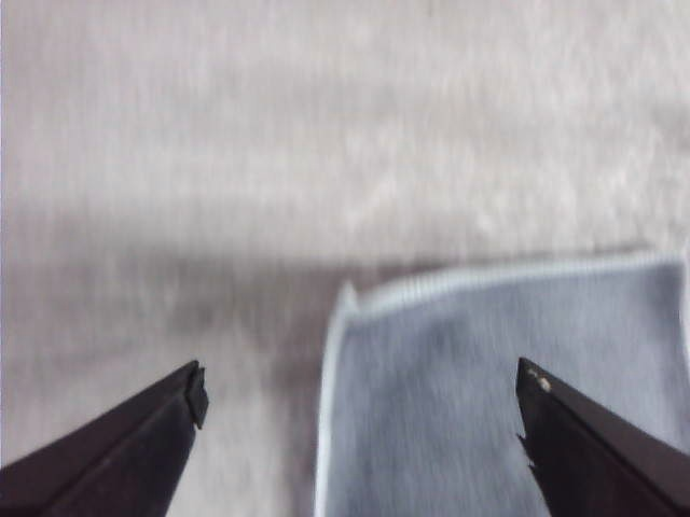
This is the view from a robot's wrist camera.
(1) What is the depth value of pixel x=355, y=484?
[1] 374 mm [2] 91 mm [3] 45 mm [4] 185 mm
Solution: [4]
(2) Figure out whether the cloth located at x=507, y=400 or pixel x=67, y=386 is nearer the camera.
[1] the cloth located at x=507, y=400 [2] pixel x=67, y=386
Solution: [2]
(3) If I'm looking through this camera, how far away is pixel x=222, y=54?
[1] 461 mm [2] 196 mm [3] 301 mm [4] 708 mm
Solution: [2]
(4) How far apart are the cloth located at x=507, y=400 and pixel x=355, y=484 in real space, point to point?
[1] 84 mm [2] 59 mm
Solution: [1]
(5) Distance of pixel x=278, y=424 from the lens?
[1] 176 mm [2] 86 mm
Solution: [1]
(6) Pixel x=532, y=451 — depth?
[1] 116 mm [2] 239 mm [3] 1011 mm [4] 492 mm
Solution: [1]
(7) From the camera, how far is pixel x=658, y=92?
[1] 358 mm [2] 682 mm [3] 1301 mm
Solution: [1]
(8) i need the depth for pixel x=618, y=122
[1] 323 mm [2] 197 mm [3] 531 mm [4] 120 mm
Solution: [1]
